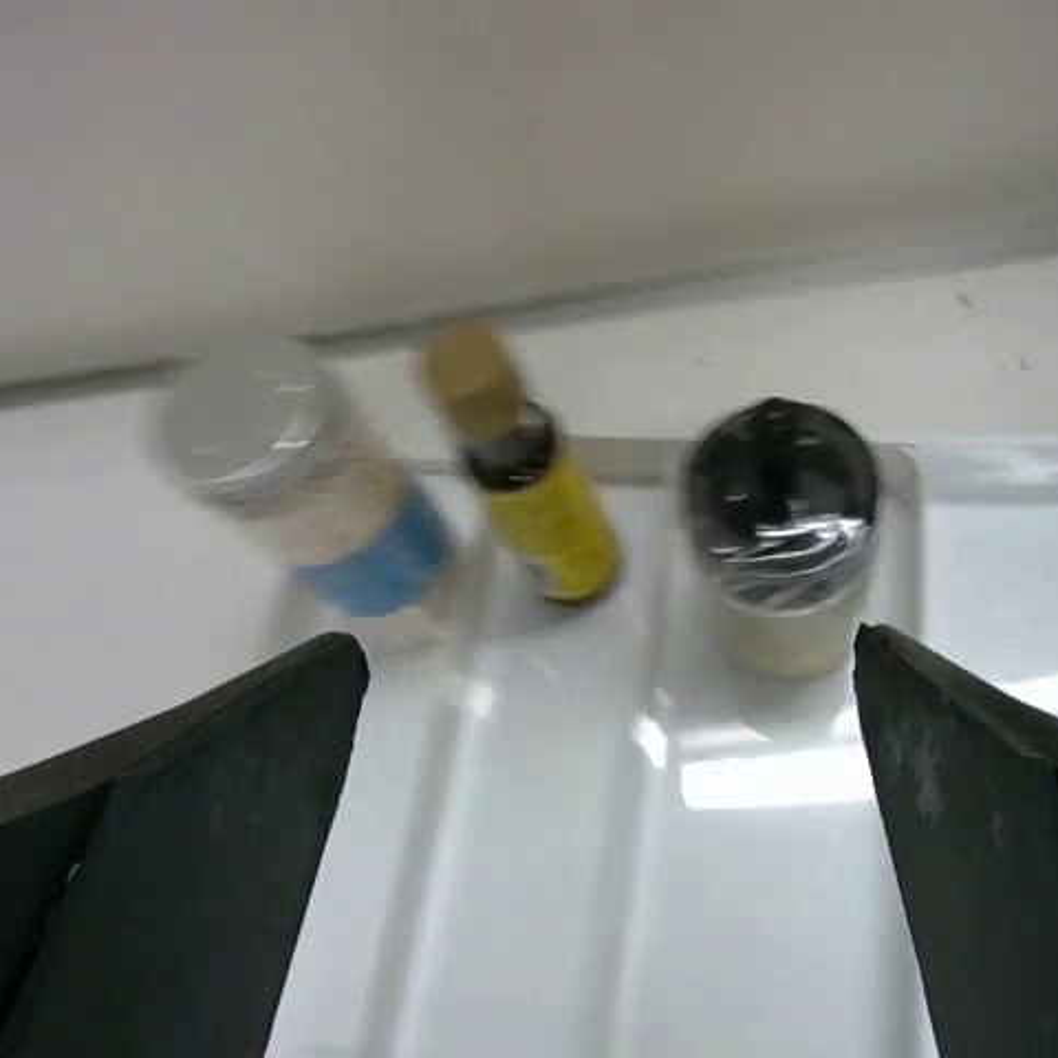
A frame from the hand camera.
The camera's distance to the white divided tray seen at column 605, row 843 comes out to 33.2 cm.
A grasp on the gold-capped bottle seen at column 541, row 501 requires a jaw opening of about 3.2 cm.
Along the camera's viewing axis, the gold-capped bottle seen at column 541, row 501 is 29.7 cm out.
